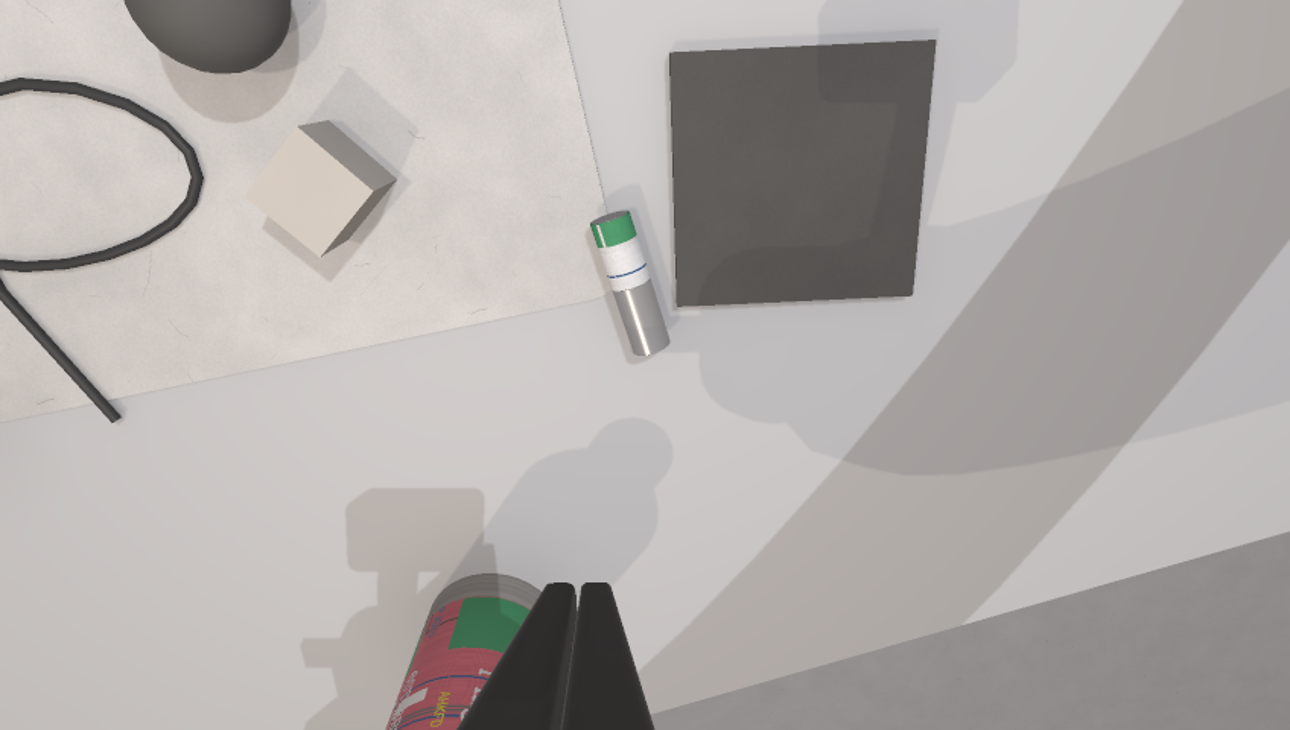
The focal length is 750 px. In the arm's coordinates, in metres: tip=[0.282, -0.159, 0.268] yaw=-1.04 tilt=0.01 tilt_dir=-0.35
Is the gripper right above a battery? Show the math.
Battery: pixel (630, 282)
Where the gripper would land: (612, 288)
Error right in the picture ≈ 0.006 m
Error up in the picture ≈ 0.003 m
Picture right, in the arm's axes = (cos(yaw), sin(yaw)) = (cos(-1.04), sin(-1.04)) = (0.506, -0.862)
Picture up, in the arm's axes = (-sin(yaw), cos(yaw)) = (0.862, 0.506)
Move = error right × picture right + error up × picture up = 0.006 × (0.506, -0.862) + 0.003 × (0.862, 0.506) = (0.006, -0.004) m
Target = tip + move = (0.282, -0.159) + (0.006, -0.004) = (0.288, -0.163) m
Distance to move = √(0.006² + (-0.004)²) = 0.007 m
Lined up (within 0.02 m)? 0.007 < 0.02, so yes
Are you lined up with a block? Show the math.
Block: pixel (320, 186)
Where the gripper would land: (612, 288)
Error right in the picture ≈ -0.088 m
Error up in the picture ≈ 0.039 m
Picture right, in the arm's axes = (cos(yaw), sin(yaw)) = (cos(-1.04), sin(-1.04)) = (0.506, -0.862)
Picture up, in the arm's axes = (-sin(yaw), cos(yaw)) = (0.862, 0.506)
Move = error right × picture right + error up × picture up = -0.088 × (0.506, -0.862) + 0.039 × (0.862, 0.506) = (-0.011, 0.096) m
Target = tip + move = (0.282, -0.159) + (-0.011, 0.096) = (0.271, -0.063) m
Distance to move = √((-0.011)² + 0.096²) = 0.097 m
Lined up (within 0.02 m)? 0.097 ≥ 0.02, so no
